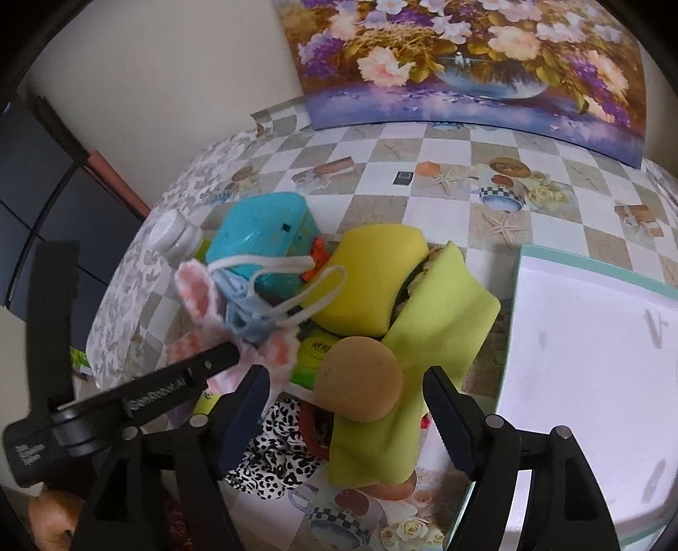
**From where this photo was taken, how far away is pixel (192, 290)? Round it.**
Pixel (192, 290) is at a depth of 16 cm.

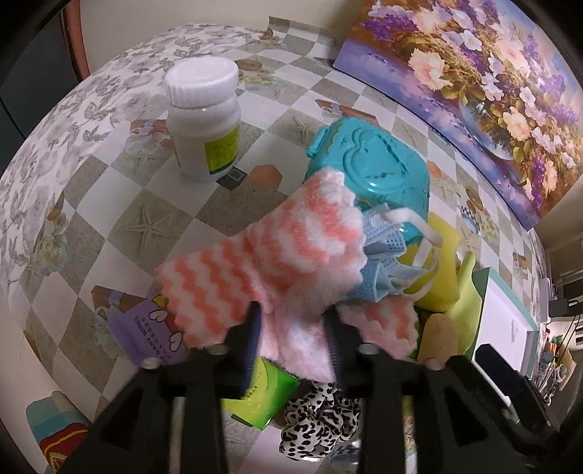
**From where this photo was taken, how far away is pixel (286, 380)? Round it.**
Pixel (286, 380) is at a depth of 13 cm.

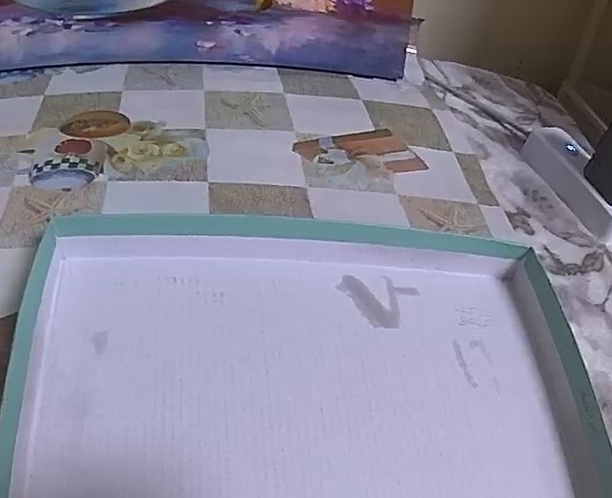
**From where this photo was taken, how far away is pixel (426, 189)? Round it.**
Pixel (426, 189) is at a depth of 42 cm.

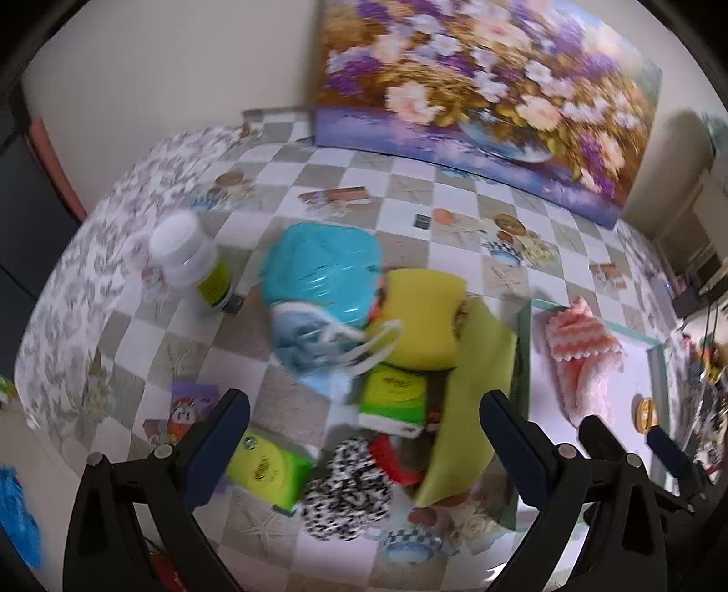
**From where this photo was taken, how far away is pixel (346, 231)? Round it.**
Pixel (346, 231) is at a depth of 21 cm.

